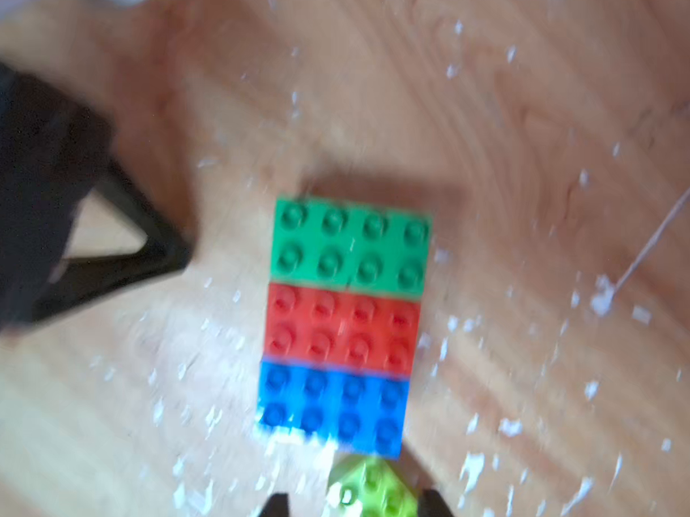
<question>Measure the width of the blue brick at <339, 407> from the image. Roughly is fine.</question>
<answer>Roughly 3 centimetres.</answer>
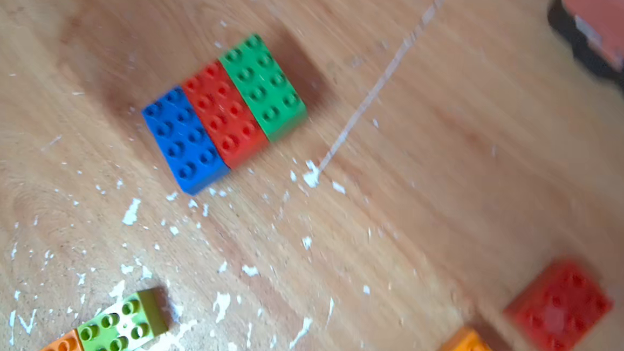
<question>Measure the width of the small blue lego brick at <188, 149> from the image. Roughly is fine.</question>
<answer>Roughly 3 centimetres.</answer>
